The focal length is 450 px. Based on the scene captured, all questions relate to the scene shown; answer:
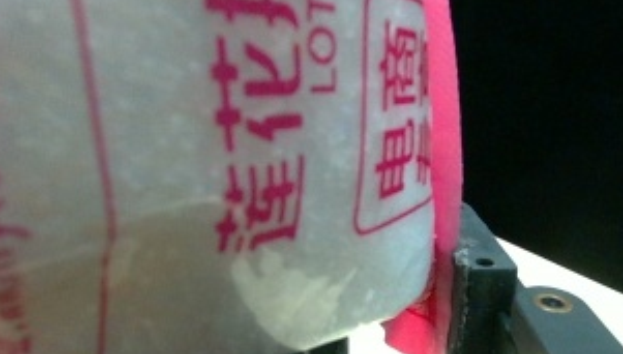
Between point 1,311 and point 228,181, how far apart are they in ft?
0.08

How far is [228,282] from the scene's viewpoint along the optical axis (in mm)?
54

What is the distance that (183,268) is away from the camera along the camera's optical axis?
0.06 meters

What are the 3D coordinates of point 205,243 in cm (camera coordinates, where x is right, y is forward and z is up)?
(-1.4, 6.1, -0.9)

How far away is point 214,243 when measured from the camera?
62 mm

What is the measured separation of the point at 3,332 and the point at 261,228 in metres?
0.03

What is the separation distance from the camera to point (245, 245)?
2.40 inches

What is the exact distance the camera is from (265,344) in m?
0.06

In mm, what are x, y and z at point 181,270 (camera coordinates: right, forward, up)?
(-15, 53, -11)

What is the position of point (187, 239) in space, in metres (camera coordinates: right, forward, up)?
(-0.014, 0.052, -0.007)

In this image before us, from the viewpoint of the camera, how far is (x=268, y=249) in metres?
0.06

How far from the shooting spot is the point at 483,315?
7.4cm

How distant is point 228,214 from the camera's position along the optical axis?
6.2cm

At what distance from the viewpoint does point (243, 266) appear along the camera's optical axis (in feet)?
0.18
